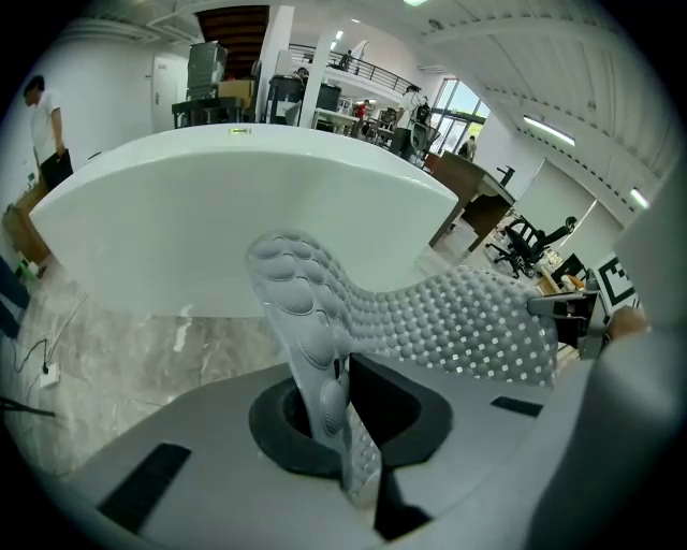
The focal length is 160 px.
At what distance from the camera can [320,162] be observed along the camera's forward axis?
0.227 metres

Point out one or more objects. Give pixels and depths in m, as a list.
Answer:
- tub (214, 236): 0.275 m
- mat (429, 317): 0.151 m

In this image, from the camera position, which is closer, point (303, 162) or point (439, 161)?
point (303, 162)

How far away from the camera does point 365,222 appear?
35.0 centimetres

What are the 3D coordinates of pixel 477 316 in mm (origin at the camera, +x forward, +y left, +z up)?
(141, -140, -47)

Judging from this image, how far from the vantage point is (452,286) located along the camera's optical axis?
158mm

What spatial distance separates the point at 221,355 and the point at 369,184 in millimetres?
678

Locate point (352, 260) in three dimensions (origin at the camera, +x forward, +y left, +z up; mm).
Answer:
(453, -20, 34)

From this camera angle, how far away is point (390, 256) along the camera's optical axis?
48.1 centimetres

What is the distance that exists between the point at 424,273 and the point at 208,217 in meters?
1.147

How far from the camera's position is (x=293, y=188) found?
25.0cm

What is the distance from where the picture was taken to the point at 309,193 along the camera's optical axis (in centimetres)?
26.5

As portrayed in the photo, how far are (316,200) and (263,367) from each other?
1.780 ft

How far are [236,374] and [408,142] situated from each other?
3.528m

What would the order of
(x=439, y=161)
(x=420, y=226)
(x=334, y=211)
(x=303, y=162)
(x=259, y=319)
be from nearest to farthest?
(x=303, y=162) < (x=334, y=211) < (x=420, y=226) < (x=259, y=319) < (x=439, y=161)

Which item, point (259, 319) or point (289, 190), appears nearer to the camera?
point (289, 190)

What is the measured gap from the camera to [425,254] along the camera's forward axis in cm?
122.9

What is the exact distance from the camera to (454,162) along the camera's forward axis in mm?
995
